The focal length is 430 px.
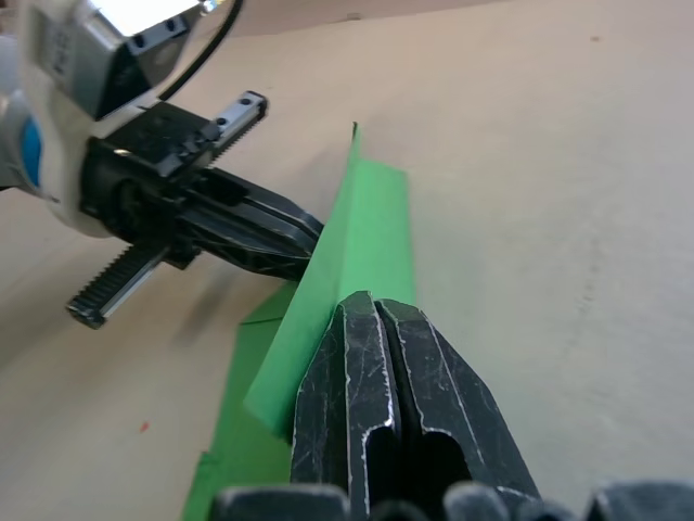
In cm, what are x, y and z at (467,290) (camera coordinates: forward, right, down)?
(13.1, 3.7, 1.0)

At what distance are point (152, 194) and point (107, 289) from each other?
0.123ft

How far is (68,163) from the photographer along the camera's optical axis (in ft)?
0.512

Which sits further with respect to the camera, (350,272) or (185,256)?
(185,256)

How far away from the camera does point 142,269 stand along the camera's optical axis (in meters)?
0.159

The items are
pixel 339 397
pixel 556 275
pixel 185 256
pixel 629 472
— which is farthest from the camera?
pixel 185 256

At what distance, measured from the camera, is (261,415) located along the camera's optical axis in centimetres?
7.8

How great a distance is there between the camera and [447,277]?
138 millimetres

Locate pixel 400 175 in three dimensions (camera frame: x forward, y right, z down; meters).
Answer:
(0.177, 0.022, -0.034)

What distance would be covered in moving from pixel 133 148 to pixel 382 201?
0.299ft

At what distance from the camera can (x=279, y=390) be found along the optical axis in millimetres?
81

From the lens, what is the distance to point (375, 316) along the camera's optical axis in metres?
0.078

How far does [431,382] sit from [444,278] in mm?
76

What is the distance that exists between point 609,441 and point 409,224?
0.092m

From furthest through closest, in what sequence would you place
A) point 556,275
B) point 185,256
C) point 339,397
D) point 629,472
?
point 185,256 > point 556,275 > point 629,472 > point 339,397

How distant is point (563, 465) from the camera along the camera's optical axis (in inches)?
3.56

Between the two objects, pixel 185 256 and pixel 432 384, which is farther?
pixel 185 256

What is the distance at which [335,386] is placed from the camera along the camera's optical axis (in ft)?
0.212

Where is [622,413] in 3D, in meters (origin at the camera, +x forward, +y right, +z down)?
(0.094, 0.062, 0.035)

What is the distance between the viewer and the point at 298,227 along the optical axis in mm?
162

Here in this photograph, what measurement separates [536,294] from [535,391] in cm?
3.0
